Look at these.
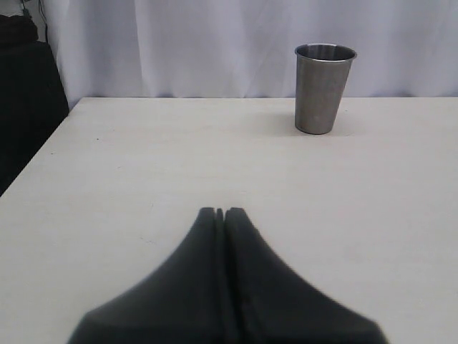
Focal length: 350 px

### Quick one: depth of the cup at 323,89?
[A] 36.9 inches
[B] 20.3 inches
B

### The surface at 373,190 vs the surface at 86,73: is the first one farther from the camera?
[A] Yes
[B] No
B

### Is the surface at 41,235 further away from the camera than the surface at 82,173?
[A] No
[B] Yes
A

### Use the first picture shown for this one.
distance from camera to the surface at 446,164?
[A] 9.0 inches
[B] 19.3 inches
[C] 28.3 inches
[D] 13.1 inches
B

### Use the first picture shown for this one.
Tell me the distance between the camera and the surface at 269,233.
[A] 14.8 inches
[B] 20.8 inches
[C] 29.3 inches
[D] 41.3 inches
A

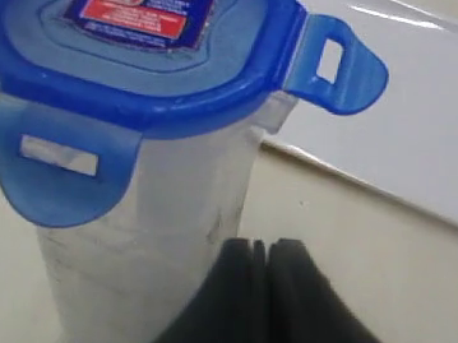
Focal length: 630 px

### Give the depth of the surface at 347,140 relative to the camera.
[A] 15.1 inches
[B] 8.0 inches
A

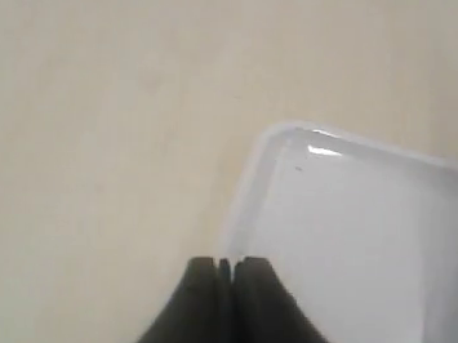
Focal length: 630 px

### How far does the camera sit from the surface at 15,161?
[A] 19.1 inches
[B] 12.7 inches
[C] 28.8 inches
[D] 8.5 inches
B

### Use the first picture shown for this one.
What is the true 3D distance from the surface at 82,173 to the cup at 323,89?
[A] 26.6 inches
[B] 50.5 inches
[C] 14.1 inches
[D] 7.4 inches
C

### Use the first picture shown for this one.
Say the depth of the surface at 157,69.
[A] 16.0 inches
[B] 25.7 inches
B

